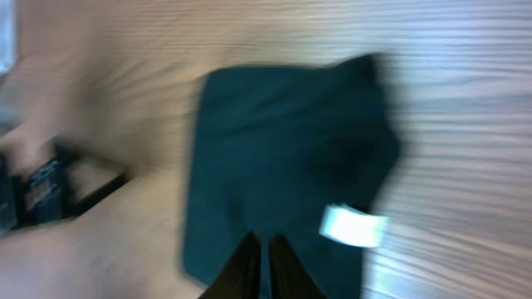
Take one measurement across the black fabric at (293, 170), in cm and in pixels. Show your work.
Actual size ≈ 18.6 cm
Edges: (193, 159), (383, 180)
Apparent size = √((383 - 193)² + (180 - 159)²) = 191 px
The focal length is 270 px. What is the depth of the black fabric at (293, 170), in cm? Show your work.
Distance = focal length × actual size / apparent size = 270 × 18.6 / 191 = 26.3 cm
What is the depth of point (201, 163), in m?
0.28
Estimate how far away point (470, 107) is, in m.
0.19
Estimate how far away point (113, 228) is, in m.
0.36
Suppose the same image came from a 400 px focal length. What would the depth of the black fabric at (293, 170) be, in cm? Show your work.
Distance = focal length × actual size / apparent size = 400 × 18.6 / 191 = 39.0 cm
